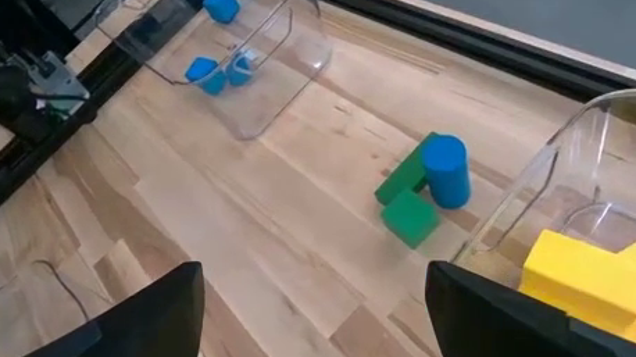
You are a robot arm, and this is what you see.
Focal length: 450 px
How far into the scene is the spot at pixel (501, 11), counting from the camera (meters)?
1.61
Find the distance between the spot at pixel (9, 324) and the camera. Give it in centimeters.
47
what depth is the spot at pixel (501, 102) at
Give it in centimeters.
41
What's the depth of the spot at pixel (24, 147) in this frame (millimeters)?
600
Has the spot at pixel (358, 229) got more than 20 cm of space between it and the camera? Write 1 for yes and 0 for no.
1
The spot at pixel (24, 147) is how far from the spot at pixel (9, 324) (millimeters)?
252
